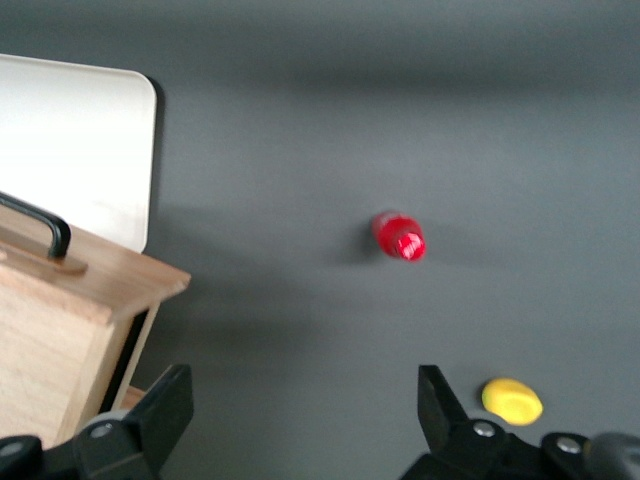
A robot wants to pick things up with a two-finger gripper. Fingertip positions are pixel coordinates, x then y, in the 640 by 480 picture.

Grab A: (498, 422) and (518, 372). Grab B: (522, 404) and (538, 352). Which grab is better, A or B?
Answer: A

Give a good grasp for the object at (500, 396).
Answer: [[497, 417], [518, 376]]

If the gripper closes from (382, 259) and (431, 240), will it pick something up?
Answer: Yes

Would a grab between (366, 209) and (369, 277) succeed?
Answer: No

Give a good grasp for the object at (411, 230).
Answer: [[401, 207], [403, 276]]

